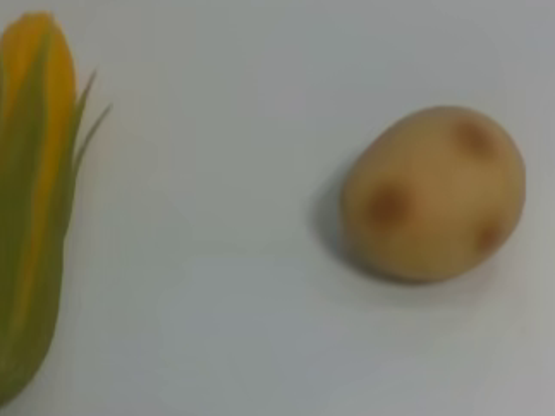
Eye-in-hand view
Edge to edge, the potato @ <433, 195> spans 3 inches.
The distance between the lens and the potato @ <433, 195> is 15 inches.
